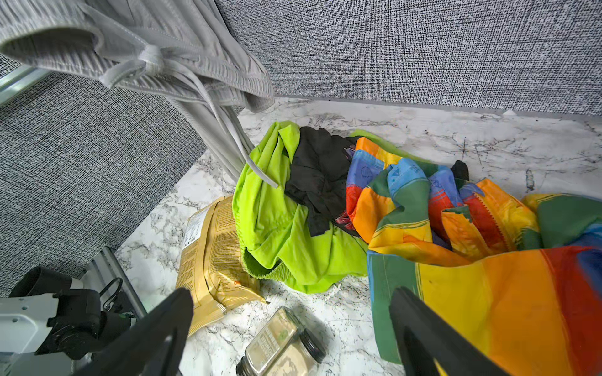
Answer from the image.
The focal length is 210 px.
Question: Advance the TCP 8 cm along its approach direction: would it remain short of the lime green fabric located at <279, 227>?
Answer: Yep

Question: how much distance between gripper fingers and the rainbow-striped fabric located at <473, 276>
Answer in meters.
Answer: The rainbow-striped fabric located at <473, 276> is 0.173 m away.

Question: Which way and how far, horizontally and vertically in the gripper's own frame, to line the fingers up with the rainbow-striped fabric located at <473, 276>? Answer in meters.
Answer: To center the rainbow-striped fabric located at <473, 276> on the tool axis, the gripper moves 0.152 m right and 0.058 m down.

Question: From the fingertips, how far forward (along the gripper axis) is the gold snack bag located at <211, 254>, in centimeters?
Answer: 23.1 cm in the pointing direction.

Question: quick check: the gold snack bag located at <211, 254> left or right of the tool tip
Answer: I'm going with left.

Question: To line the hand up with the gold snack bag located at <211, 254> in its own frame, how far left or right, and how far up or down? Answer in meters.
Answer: The sideways and vertical offset from the gripper's axis to the gold snack bag located at <211, 254> is 0.147 m left and 0.202 m down.

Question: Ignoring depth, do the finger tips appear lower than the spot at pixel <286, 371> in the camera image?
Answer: Nope.

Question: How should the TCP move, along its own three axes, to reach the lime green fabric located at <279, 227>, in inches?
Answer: Measured from the fingertips in the gripper's frame, the lime green fabric located at <279, 227> lies 0.6 in left, 3.1 in down and 5.9 in forward.

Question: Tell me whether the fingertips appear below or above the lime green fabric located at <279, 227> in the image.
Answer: In the image, the fingertips are below the lime green fabric located at <279, 227>.

